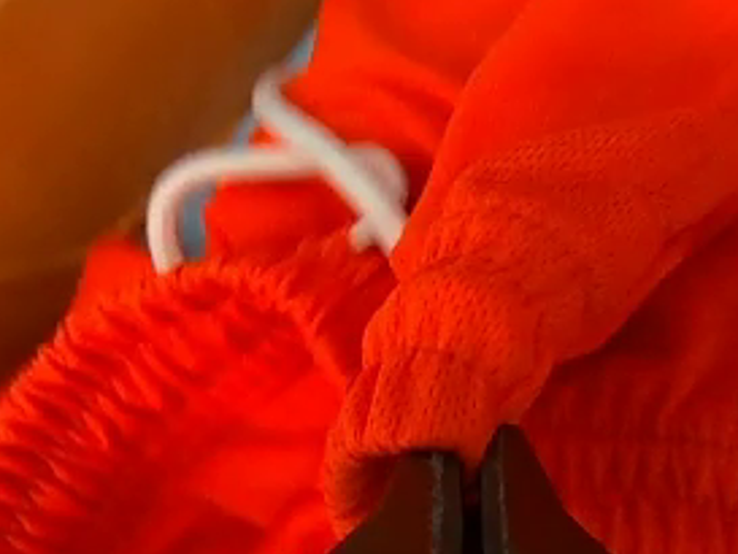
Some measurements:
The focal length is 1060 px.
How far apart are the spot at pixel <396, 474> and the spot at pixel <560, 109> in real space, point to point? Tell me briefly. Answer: Just about 73 mm.
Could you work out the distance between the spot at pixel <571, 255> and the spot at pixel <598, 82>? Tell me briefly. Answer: About 39 mm.
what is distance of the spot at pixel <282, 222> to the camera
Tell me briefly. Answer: Roughly 209 mm.
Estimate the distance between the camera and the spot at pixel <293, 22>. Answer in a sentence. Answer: It's roughly 332 mm from the lens.
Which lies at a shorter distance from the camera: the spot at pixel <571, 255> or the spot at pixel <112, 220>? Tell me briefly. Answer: Going with the spot at pixel <571, 255>.
